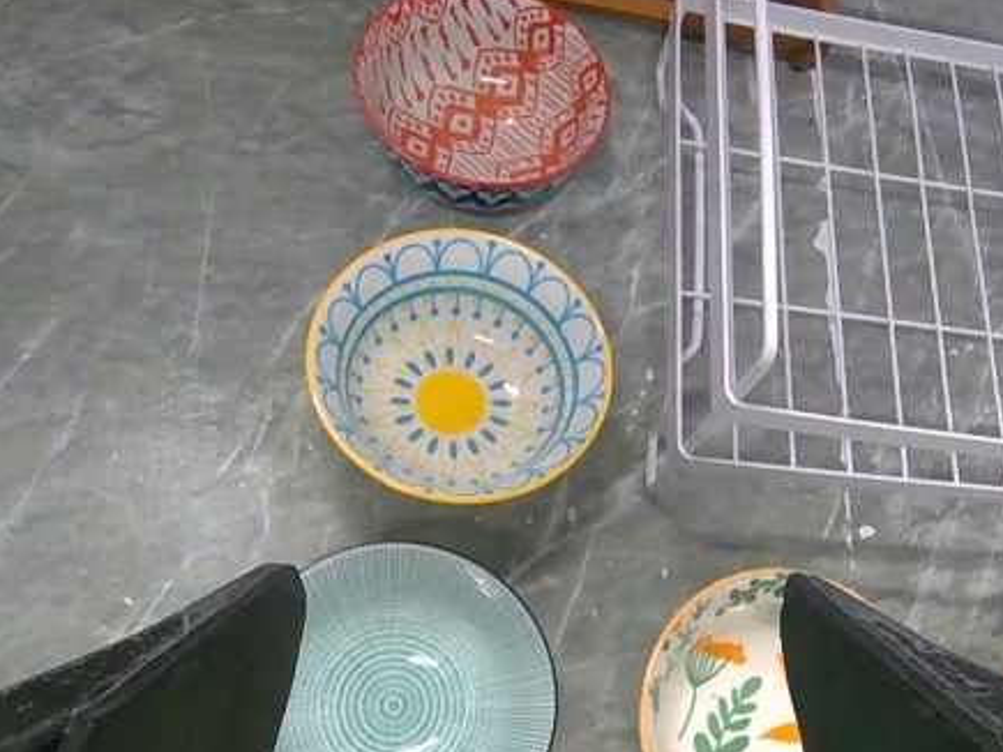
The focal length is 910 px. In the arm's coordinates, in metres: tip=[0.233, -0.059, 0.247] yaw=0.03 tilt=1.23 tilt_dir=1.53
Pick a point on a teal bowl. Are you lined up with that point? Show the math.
Teal bowl: pixel (406, 704)
Where the gripper would land if it went straight down: (441, 716)
Error right in the image ≈ -0.014 m
Error up in the image ≈ 0.004 m
Image right, in the arm's axes = (cos(yaw), sin(yaw)) = (cos(0.03), sin(0.03)) = (1.000, 0.030)
Image up, in the arm's axes = (-sin(yaw), cos(yaw)) = (-0.030, 1.000)
Move = error right · image right + error up · image up = -0.014 · (1.000, 0.030) + 0.004 · (-0.030, 1.000) = (-0.014, 0.004) m
Goal = tip + move = (0.233, -0.059) + (-0.014, 0.004) = (0.219, -0.055) m
Distance to move = √((-0.014)² + 0.004²) = 0.015 m
Lined up (within 0.02 m)? 0.015 < 0.02, so yes
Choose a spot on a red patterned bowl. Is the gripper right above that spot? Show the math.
Red patterned bowl: pixel (483, 88)
Where the gripper would land if it went straight down: (441, 716)
Error right in the image ≈ 0.004 m
Error up in the image ≈ 0.308 m
Image right, in the arm's axes = (cos(yaw), sin(yaw)) = (cos(0.03), sin(0.03)) = (1.000, 0.030)
Image up, in the arm's axes = (-sin(yaw), cos(yaw)) = (-0.030, 1.000)
Move = error right · image right + error up · image up = 0.004 · (1.000, 0.030) + 0.308 · (-0.030, 1.000) = (-0.005, 0.308) m
Goal = tip + move = (0.233, -0.059) + (-0.005, 0.308) = (0.228, 0.249) m
Distance to move = √((-0.005)² + 0.308²) = 0.308 m
Lined up (within 0.02 m)? 0.308 ≥ 0.02, so no
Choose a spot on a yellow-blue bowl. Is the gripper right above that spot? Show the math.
Yellow-blue bowl: pixel (459, 365)
Where the gripper would land if it went straight down: (441, 716)
Error right in the image ≈ 0.001 m
Error up in the image ≈ 0.155 m
Image right, in the arm's axes = (cos(yaw), sin(yaw)) = (cos(0.03), sin(0.03)) = (1.000, 0.030)
Image up, in the arm's axes = (-sin(yaw), cos(yaw)) = (-0.030, 1.000)
Move = error right · image right + error up · image up = 0.001 · (1.000, 0.030) + 0.155 · (-0.030, 1.000) = (-0.004, 0.155) m
Goal = tip + move = (0.233, -0.059) + (-0.004, 0.155) = (0.229, 0.096) m
Distance to move = √((-0.004)² + 0.155²) = 0.155 m
Lined up (within 0.02 m)? 0.155 ≥ 0.02, so no
